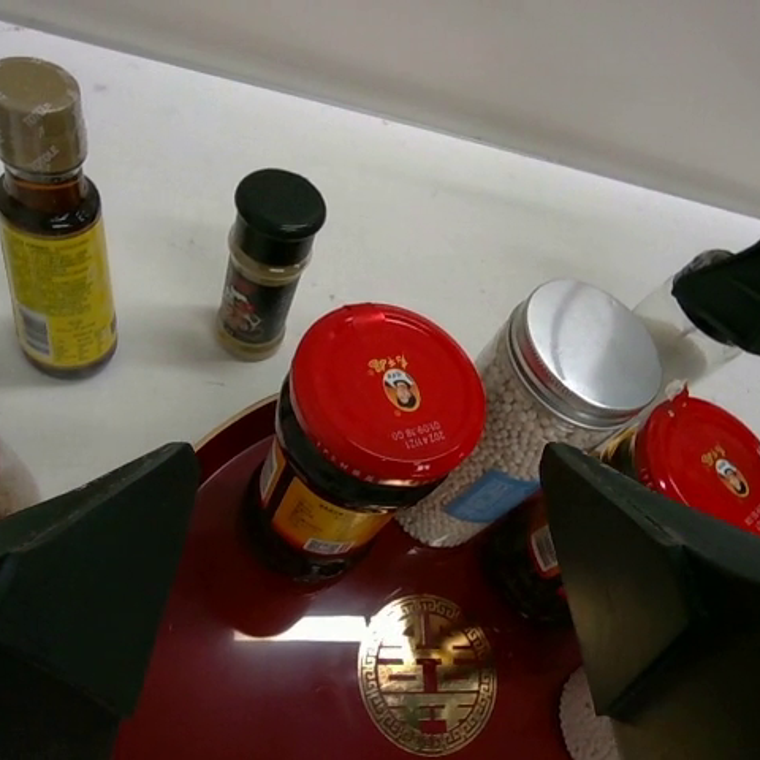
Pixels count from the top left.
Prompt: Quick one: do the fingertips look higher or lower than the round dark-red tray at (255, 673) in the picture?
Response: higher

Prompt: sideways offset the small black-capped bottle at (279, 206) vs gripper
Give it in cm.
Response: left 4.2 centimeters

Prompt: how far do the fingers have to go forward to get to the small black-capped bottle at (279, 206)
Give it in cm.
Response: 15.2 centimeters

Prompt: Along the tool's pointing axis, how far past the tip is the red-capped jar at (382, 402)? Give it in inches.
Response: 1.5 inches

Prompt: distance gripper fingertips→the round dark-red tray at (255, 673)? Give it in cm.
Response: 16.6 centimeters

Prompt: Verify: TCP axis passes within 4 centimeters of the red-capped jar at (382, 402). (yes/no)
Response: yes

